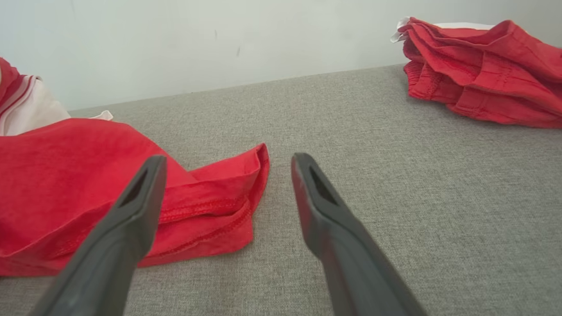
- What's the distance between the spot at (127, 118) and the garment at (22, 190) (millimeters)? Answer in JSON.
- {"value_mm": 174}
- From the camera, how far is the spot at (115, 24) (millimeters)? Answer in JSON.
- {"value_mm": 466}
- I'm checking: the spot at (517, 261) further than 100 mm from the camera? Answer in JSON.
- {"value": true}
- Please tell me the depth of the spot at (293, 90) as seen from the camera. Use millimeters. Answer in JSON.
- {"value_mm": 350}
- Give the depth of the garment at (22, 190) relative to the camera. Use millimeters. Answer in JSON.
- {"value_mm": 175}
